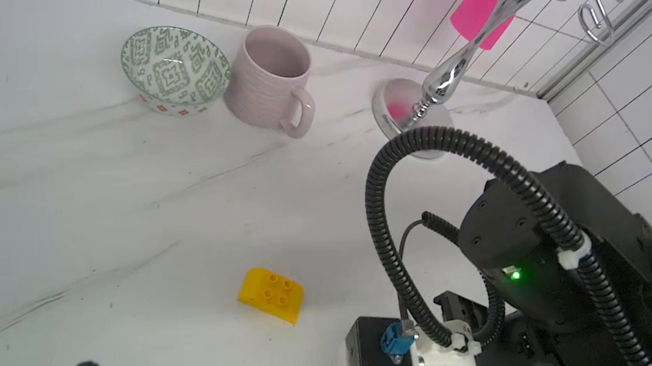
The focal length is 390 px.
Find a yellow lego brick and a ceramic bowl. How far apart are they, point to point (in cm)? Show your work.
Yellow lego brick: at (274, 294), depth ~ 39.1 cm
Ceramic bowl: at (173, 62), depth ~ 48.9 cm
Offset across the image ~ 27.5 cm
Depth offset = 48.9 - 39.1 = 9.8 cm
Straight-line distance = sqrt(offset across the image**2 + depth offset**2) = sqrt(27.5**2 + 9.8**2) = 29.2 cm
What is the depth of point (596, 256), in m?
0.17
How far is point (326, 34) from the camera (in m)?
0.69
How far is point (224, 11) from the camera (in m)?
0.62
